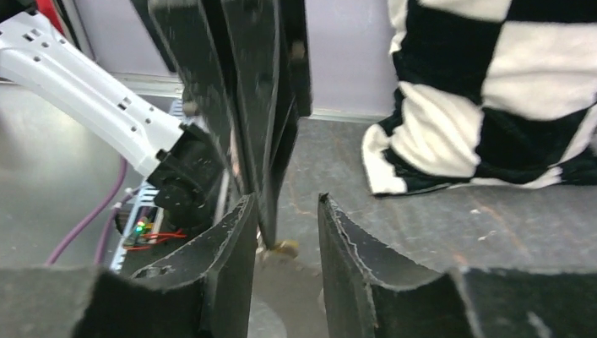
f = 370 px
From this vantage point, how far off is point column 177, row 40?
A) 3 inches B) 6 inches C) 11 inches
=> B) 6 inches
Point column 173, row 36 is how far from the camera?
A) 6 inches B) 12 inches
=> A) 6 inches
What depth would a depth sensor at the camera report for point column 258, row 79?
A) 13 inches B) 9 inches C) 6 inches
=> C) 6 inches
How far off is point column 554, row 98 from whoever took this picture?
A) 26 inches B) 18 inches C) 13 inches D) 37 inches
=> B) 18 inches
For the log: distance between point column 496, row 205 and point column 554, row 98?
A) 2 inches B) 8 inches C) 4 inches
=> B) 8 inches
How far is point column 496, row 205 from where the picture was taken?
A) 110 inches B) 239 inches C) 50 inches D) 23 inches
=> D) 23 inches
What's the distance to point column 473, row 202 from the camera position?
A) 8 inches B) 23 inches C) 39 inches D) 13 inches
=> B) 23 inches
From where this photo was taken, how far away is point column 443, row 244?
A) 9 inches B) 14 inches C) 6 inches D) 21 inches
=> D) 21 inches
